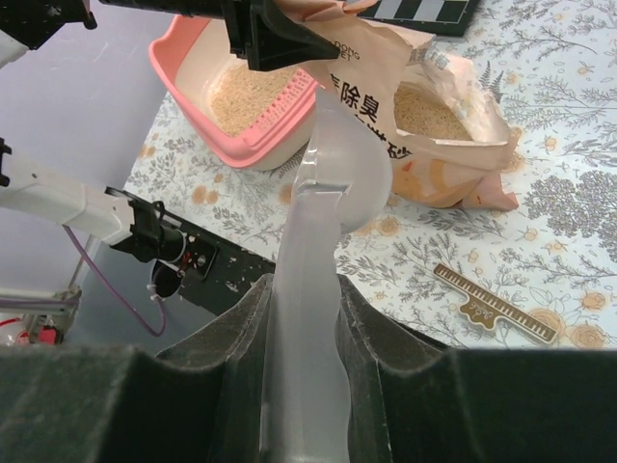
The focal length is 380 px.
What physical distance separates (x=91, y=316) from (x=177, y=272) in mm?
279

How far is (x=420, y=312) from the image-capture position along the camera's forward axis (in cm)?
48.6

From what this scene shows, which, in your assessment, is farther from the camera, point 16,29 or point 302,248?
point 16,29

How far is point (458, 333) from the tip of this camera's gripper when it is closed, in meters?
0.373

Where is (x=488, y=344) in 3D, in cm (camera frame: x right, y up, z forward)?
(21.0, -12.7, 43.9)

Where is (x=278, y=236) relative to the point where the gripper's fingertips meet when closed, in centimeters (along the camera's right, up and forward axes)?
(-4.9, 1.7, 47.8)

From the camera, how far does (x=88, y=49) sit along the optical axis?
2.587 ft

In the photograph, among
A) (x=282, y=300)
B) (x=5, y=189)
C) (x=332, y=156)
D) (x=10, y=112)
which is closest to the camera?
(x=282, y=300)

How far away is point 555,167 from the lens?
0.449m

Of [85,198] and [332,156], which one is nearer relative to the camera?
[332,156]

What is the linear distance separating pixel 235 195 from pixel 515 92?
1.543 ft

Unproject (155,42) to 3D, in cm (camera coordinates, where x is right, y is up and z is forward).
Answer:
(-27.6, 34.7, 67.5)

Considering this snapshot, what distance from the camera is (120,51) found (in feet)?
2.755

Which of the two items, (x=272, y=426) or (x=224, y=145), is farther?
(x=224, y=145)

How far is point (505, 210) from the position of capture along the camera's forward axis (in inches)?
18.32

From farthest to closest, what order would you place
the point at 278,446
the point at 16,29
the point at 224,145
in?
the point at 224,145 → the point at 16,29 → the point at 278,446

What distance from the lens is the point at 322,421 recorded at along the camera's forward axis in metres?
0.101

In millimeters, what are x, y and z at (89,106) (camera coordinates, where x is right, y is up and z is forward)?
(-483, 284, 824)

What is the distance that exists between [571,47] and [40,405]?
0.620m

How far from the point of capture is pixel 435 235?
0.501 metres

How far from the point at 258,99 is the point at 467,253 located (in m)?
0.460

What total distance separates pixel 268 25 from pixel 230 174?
0.440 m

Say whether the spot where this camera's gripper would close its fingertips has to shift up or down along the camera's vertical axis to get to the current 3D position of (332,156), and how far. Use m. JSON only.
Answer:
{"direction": "up", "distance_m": 0.054}

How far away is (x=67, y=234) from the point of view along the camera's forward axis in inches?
34.01

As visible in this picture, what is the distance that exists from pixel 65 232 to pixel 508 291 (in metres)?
0.901

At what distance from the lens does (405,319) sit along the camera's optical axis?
494 millimetres

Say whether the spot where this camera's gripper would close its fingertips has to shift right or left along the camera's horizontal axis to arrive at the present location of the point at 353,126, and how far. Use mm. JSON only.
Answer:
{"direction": "right", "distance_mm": 22}
